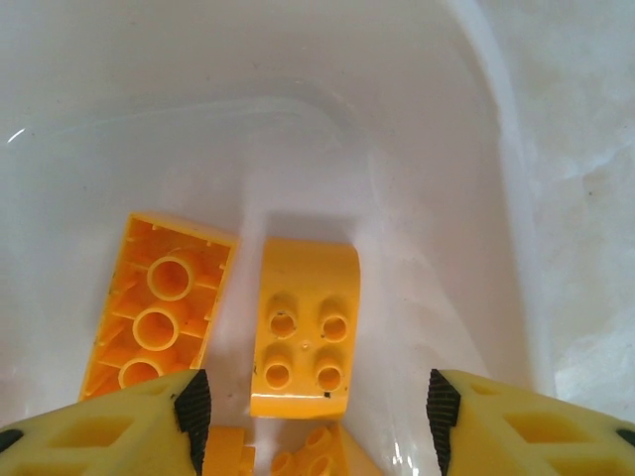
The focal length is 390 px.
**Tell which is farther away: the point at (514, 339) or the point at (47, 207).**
That would be the point at (514, 339).

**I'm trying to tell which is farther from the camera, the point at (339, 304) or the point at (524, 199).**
Farther: the point at (524, 199)

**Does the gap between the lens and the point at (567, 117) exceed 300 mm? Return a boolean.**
False

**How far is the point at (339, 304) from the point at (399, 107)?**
Looks like 72 mm.

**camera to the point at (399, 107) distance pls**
About 138 mm.

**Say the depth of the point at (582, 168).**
I'd estimate 148 mm.

